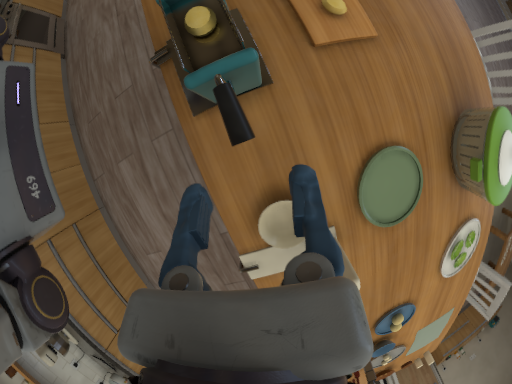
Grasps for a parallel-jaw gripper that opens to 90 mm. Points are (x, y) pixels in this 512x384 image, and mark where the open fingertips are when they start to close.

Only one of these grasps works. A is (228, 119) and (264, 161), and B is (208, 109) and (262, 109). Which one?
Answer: B

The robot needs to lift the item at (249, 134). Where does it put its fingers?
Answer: [[214, 118], [252, 101]]

